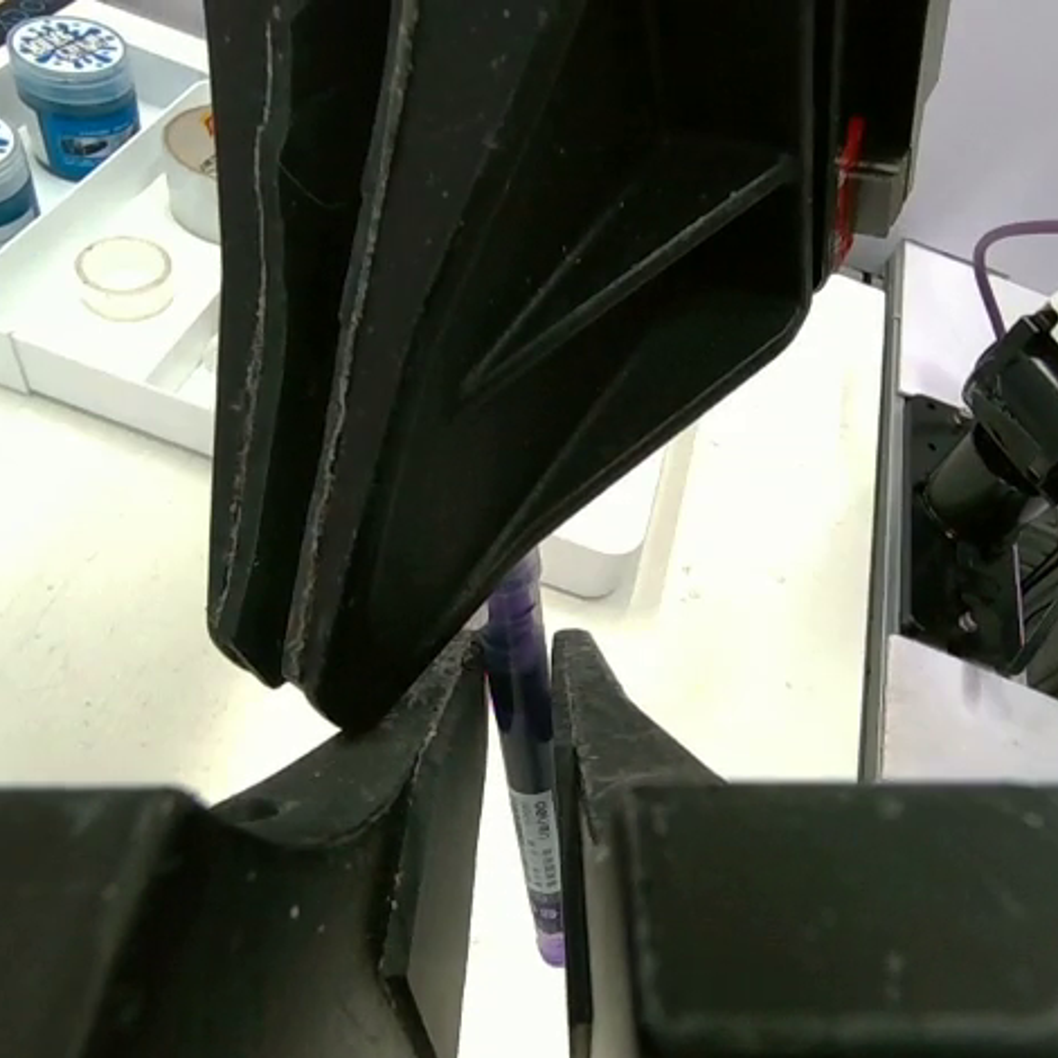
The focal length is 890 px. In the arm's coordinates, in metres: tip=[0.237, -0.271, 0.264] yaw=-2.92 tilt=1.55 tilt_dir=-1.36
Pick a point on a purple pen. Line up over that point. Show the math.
Purple pen: pixel (516, 662)
Going straight down, the gripper lands at: (520, 648)
Gap right in the picture ≈ -0.003 m
Gap up in the picture ≈ -0.013 m
Picture right, in the arm's axes = (cos(yaw), sin(yaw)) = (cos(-2.92), sin(-2.92)) = (-0.976, -0.220)
Picture up, in the arm's axes = (-sin(yaw), cos(yaw)) = (0.220, -0.976)
Move = gap right · picture right + gap up · picture up = -0.003 · (-0.976, -0.220) + (-0.013) · (0.220, -0.976) = (0.000, 0.013) m
Target = tip + move = (0.237, -0.271) + (0.000, 0.013) = (0.237, -0.258) m
Length of the move = √(0.000² + 0.013²) = 0.013 m
Lined up already (within 0.02 m)? 0.013 < 0.02, so yes
